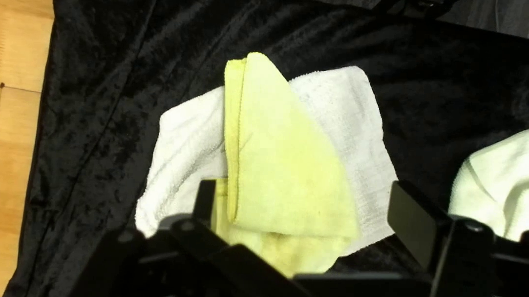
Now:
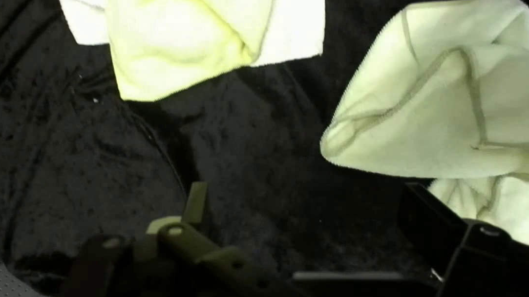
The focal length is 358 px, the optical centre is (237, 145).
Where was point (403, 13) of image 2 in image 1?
[467, 163]
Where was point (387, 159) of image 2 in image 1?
hidden
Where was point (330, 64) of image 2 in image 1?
hidden
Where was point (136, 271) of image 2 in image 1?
on the gripper
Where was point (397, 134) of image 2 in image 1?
hidden
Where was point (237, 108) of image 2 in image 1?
hidden
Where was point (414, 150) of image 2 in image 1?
hidden
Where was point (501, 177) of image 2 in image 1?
out of view
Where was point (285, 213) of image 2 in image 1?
out of view
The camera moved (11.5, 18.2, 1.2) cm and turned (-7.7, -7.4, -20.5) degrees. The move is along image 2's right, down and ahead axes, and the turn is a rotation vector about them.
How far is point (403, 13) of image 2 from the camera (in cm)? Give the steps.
Match in image 1: (467, 163)
Lens distortion: small
Corrected for the turn = (467, 163) rotated by (7.7, 7.4, 20.5) degrees = (519, 210)
Parallax in y = 210 - 13 = 197 px
Pixels from centre = 210 - 145 = 65 px
Depth = (focal length * move down - pixels from centre * move ahead) / parallax = (358 * 18.2 - 65 * 1.2) / 197 = (6515.6 - 78) / 197 = 6437.6 / 197 = 32.7 cm
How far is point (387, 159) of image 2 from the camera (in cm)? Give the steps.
Match in image 1: hidden, so can't triangulate
Depth: about 33.5 cm
